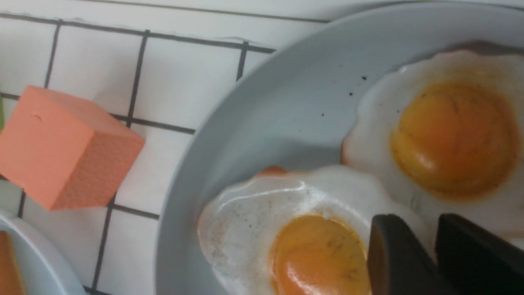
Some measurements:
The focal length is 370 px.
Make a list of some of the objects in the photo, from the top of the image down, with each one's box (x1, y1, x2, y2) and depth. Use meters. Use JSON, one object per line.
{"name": "gray plate", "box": [156, 2, 524, 295], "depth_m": 0.149}
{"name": "fried egg", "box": [342, 51, 524, 239], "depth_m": 0.122}
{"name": "orange foam block", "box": [0, 86, 145, 210], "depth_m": 0.139}
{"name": "fried egg", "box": [198, 166, 431, 295], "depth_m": 0.135}
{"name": "white plate", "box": [0, 210, 86, 295], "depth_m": 0.169}
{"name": "brown toast slice", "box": [0, 231, 26, 295], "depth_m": 0.173}

